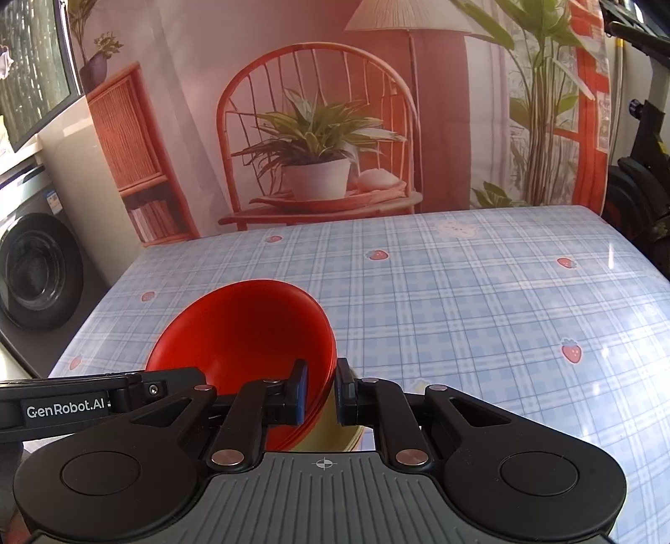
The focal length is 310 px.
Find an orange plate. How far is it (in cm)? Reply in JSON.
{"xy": [354, 199], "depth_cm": 64.3}
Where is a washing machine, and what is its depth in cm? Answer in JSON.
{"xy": [52, 286], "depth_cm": 97.2}
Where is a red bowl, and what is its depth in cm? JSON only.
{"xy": [247, 331], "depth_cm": 18.6}
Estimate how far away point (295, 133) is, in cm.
56.2
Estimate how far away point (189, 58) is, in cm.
45.4
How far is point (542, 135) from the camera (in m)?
0.482
